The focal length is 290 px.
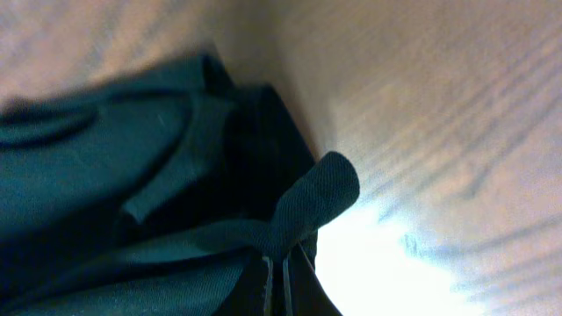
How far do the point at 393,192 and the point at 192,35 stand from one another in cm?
15.7

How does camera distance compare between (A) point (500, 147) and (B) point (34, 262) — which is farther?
(B) point (34, 262)

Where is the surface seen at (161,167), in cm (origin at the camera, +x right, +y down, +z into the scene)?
(-7.7, 0.7, 18.7)

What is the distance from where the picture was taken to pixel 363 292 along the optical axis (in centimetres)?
19.7

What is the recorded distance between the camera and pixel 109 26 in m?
0.170

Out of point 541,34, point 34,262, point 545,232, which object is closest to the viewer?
point 541,34

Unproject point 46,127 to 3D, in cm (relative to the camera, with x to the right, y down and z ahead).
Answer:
(-15.2, -1.9, 18.5)

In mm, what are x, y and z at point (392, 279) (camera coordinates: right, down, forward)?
(78, 84, 194)

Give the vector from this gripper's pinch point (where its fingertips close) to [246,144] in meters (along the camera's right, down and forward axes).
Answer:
(-0.020, -0.043, 0.083)

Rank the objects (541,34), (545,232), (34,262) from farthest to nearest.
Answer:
(34,262)
(545,232)
(541,34)

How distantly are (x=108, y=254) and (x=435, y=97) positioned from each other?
0.777 feet

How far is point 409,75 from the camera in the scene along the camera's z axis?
0.548 feet

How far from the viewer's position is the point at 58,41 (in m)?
0.174

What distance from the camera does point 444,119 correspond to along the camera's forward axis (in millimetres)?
171

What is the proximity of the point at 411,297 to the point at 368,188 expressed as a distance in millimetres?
86

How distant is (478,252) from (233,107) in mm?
186

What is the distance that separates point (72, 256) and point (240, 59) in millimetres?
183

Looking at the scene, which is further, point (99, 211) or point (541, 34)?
point (99, 211)

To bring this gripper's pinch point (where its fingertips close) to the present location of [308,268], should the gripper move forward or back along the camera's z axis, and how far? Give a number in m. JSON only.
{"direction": "back", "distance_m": 0.023}

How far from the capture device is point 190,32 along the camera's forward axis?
16.8cm

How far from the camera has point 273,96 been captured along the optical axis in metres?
0.173

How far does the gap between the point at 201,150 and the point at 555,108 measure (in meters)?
0.214

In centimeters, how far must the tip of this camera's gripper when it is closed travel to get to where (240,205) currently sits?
9.6

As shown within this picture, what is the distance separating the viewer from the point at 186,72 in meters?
0.173

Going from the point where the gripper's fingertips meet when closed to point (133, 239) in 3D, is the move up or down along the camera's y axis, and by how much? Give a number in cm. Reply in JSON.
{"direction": "down", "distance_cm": 2.2}

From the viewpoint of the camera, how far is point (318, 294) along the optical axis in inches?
2.36
